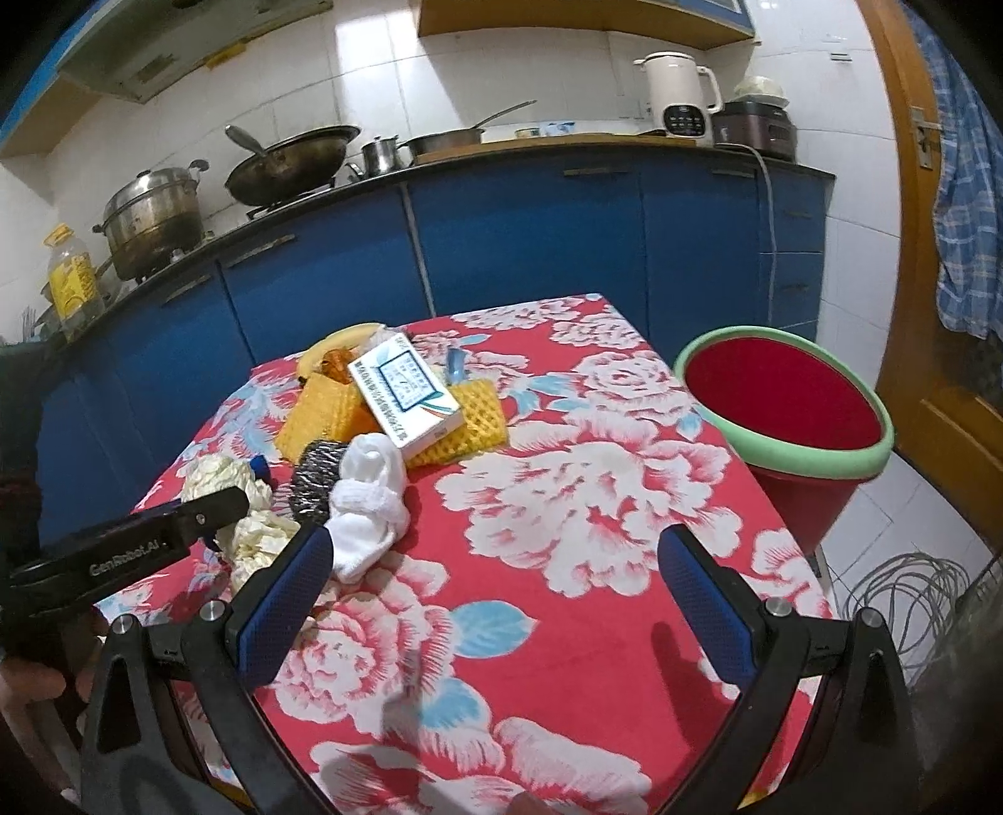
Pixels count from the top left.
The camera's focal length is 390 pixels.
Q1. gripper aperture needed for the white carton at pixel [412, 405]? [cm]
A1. 4.9

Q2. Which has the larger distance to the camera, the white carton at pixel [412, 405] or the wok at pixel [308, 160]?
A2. wok

